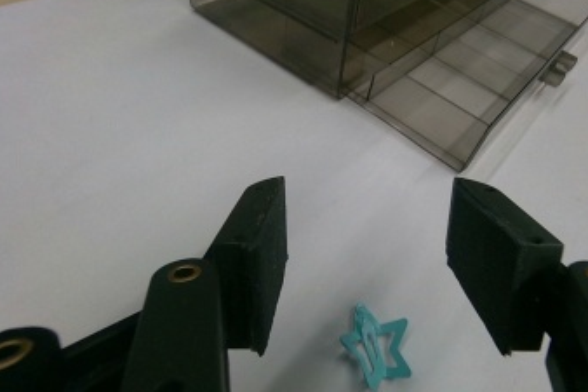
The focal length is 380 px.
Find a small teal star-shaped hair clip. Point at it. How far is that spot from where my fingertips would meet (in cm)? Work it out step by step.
Where the fingertips would meet: at (368, 208), depth ≈ 11.4 cm
Small teal star-shaped hair clip: at (369, 330), depth ≈ 13.8 cm
Forward = object depth - fingertip depth = 13.8 - 11.4 = 2.4 cm
Right of the fingertips ≈ 0.3 cm
Down from the fingertips ≈ 4.6 cm
Total distance = sqrt(forward^2 + right^2 + down^2) = sqrt(2.4^2 + 0.3^2 + 4.6^2) = 5.2 cm
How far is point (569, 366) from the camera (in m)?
0.064
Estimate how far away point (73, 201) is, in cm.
15.6
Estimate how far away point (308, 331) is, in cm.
13.6
